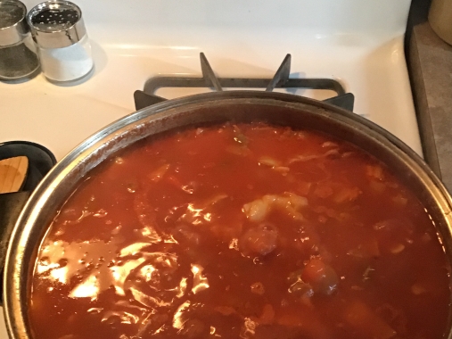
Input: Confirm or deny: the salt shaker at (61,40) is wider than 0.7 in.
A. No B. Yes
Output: B
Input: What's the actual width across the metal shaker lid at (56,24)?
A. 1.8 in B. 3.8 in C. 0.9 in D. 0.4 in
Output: A
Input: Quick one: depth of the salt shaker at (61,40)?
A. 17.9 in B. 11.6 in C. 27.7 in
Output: C
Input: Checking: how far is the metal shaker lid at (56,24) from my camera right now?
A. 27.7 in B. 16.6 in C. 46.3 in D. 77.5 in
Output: A
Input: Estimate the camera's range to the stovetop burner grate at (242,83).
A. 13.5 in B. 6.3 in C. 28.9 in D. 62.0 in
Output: C
